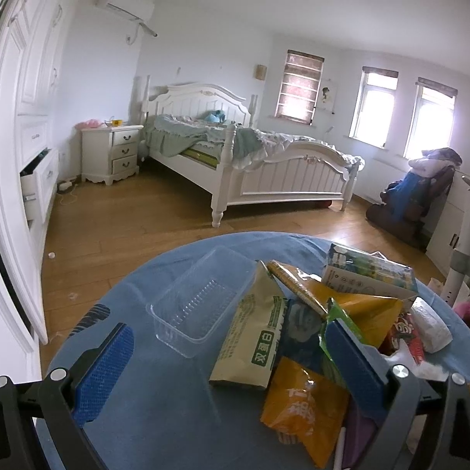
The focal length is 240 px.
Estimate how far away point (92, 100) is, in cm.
180.2
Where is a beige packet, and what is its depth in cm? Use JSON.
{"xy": [254, 339], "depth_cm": 18.2}
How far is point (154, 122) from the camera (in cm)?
254.3
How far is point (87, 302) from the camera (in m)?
0.884
